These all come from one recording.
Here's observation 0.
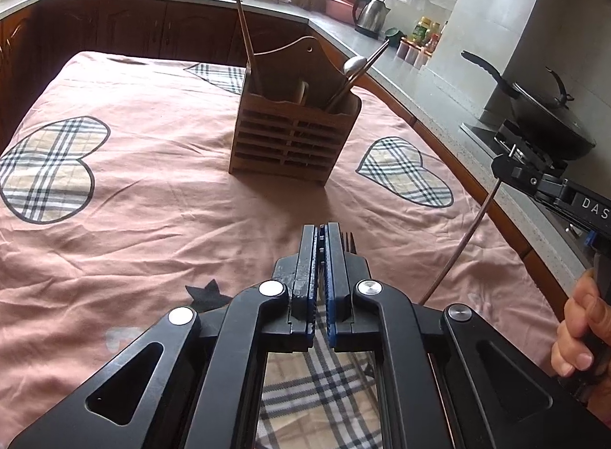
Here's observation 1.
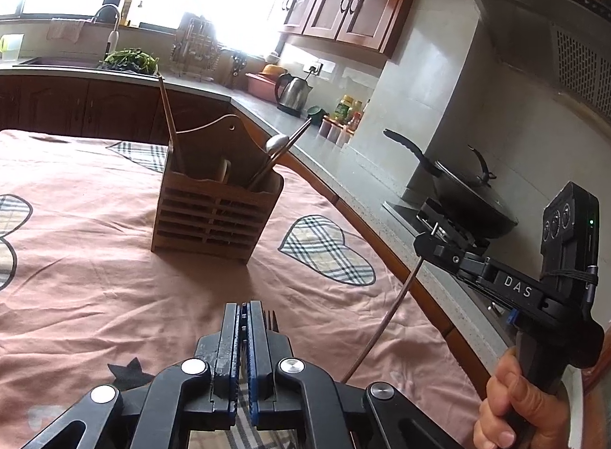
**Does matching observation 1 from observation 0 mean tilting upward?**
yes

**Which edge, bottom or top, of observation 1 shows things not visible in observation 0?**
top

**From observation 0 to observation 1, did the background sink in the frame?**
yes

